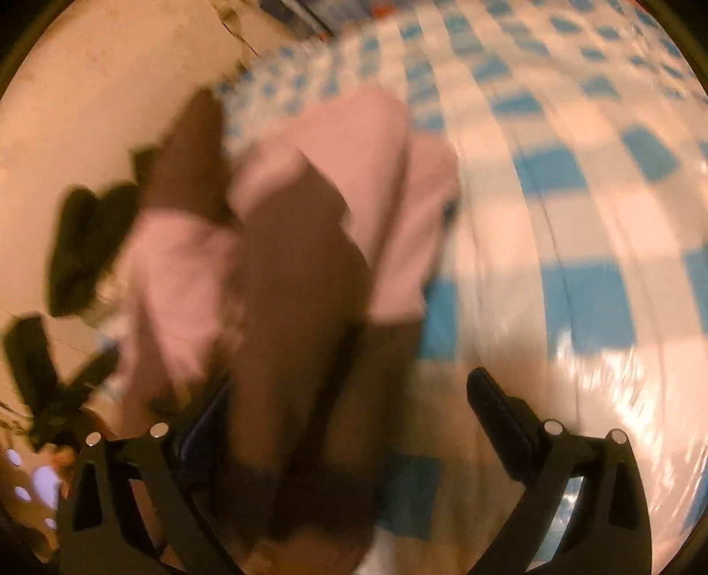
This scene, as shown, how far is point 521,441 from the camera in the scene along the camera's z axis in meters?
0.063

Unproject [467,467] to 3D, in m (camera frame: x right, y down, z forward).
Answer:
(0.055, 0.084, 0.107)

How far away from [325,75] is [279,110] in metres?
0.147

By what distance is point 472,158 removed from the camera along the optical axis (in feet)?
0.623

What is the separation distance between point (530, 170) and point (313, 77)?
64.8 cm

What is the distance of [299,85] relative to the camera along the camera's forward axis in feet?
1.778

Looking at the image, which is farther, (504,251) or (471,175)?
(471,175)

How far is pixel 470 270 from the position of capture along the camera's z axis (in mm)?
155

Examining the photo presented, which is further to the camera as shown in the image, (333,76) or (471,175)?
(333,76)

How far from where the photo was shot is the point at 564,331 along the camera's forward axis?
10.6 cm

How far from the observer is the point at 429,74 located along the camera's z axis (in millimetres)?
313

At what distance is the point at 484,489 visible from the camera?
3.79 inches

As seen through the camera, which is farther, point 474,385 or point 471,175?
point 471,175

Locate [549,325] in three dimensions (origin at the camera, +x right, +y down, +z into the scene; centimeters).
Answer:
(9.8, 1.4, 11.2)

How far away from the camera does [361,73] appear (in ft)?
1.408

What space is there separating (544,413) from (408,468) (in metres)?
0.076

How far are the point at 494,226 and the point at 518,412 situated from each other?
0.402 ft

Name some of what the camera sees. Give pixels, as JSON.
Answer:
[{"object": "brown sleeve", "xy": [301, 310]}]
